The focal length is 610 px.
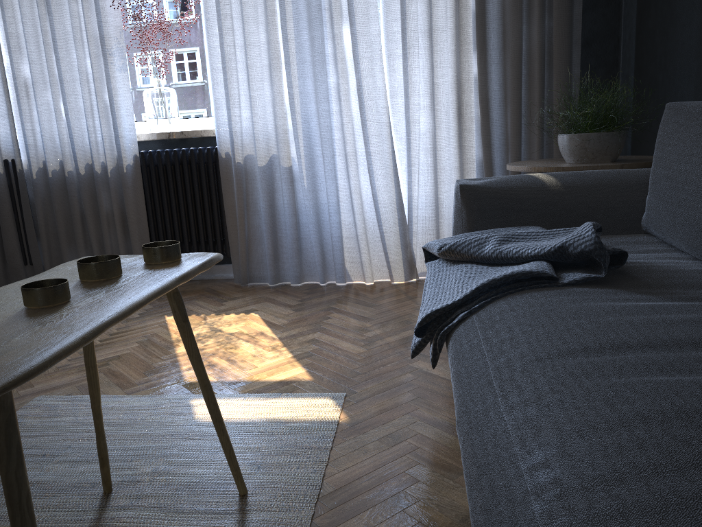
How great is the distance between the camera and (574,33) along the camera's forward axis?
9.42 feet

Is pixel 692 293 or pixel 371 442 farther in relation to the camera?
pixel 371 442

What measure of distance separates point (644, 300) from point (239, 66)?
2462 mm

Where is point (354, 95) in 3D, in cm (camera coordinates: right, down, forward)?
(2, -88, 303)

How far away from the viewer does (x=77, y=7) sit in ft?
10.0

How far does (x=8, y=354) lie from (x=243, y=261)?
8.47 ft

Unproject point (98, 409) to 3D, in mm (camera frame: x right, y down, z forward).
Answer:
(-536, 288, 1289)

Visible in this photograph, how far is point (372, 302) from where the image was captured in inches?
111

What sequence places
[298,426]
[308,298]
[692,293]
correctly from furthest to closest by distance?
[308,298] → [298,426] → [692,293]

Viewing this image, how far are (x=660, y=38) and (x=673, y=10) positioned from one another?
15cm

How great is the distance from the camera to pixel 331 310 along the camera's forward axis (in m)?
2.73

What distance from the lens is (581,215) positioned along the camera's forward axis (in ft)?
6.15

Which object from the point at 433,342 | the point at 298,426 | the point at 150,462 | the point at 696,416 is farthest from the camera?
the point at 298,426

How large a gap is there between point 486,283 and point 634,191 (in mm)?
811

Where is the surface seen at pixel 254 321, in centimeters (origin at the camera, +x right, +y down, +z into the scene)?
(-42, 21, 263)

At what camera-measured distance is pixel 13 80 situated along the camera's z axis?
3.17m

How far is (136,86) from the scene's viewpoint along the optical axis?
11.6ft

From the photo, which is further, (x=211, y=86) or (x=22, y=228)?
(x=22, y=228)

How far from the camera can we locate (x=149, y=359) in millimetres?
2244

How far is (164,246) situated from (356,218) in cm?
193

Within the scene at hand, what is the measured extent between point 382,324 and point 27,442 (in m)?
1.33

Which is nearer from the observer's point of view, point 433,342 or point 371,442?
point 433,342

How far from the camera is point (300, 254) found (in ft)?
10.6
